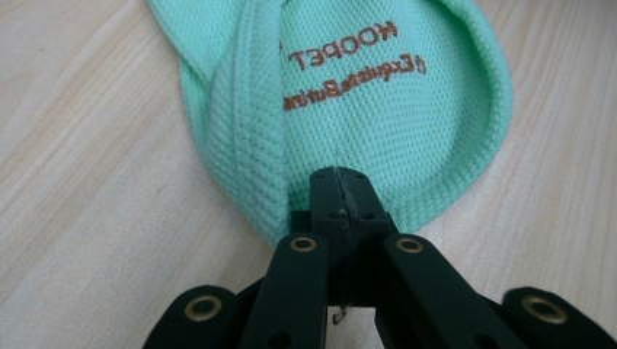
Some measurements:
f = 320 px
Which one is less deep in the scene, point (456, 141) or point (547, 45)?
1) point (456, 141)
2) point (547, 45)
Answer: 1)
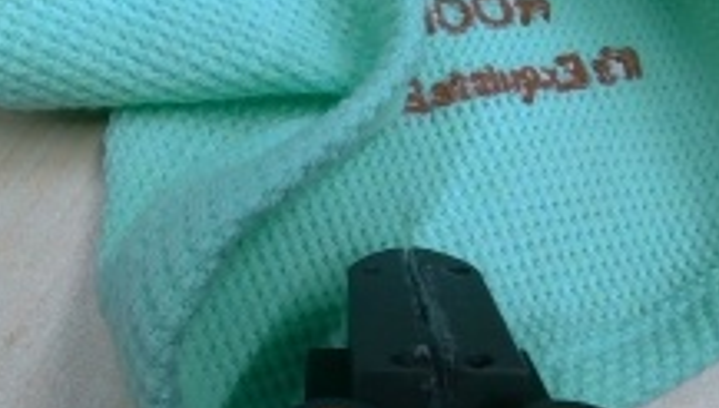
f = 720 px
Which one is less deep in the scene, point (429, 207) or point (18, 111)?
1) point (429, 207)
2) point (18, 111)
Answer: 1)
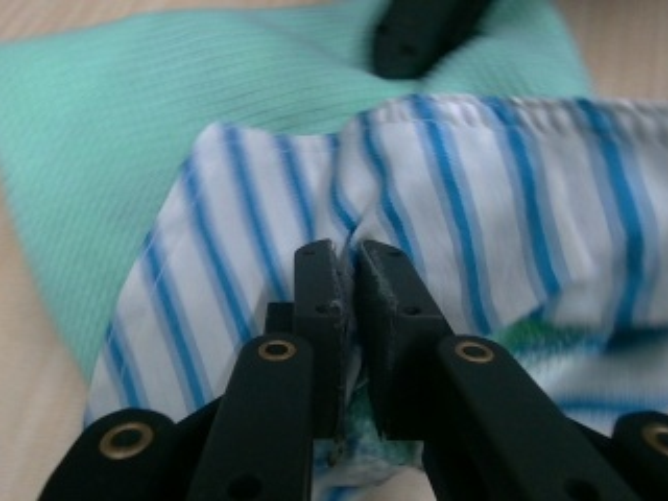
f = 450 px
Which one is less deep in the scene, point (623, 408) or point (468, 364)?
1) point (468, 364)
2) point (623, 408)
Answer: 1)
